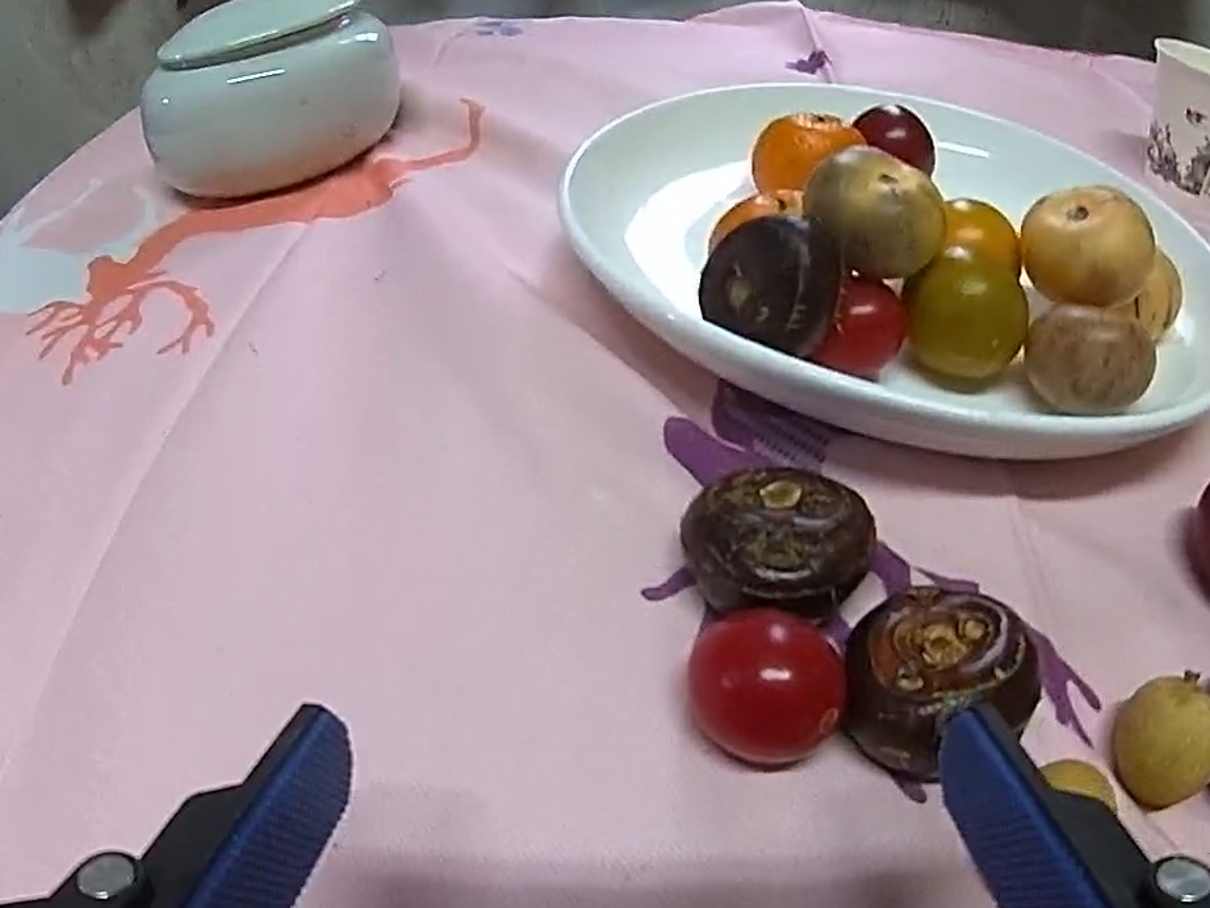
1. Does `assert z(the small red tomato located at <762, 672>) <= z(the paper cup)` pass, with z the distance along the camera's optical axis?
yes
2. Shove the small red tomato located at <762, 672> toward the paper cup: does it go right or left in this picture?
right
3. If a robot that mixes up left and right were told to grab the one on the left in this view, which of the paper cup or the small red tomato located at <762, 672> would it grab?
the paper cup
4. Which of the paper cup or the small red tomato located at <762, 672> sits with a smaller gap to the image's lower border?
the small red tomato
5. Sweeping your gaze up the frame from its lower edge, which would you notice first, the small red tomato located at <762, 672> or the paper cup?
the small red tomato
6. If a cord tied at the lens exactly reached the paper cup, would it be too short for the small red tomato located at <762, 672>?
no
